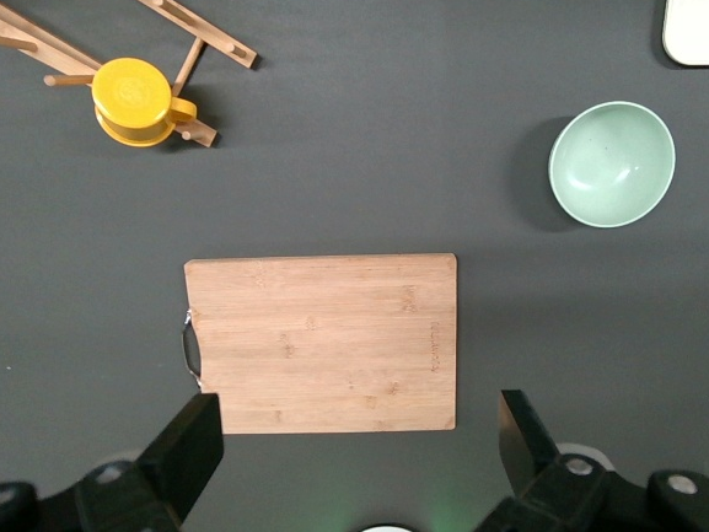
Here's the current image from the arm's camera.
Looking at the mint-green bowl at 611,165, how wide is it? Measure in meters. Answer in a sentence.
The estimated width of the mint-green bowl at 611,165 is 0.135 m.
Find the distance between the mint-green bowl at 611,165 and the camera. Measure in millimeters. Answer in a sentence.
From the viewpoint of this photo, the mint-green bowl at 611,165 is 544 mm away.
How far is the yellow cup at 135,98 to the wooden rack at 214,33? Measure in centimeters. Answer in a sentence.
The yellow cup at 135,98 and the wooden rack at 214,33 sit about 11.5 cm from each other.
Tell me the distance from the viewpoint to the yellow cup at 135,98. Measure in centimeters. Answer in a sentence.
The distance between the lens and the yellow cup at 135,98 is 44.2 cm.
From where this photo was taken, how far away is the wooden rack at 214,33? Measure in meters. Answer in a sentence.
The distance from the camera to the wooden rack at 214,33 is 0.498 m.
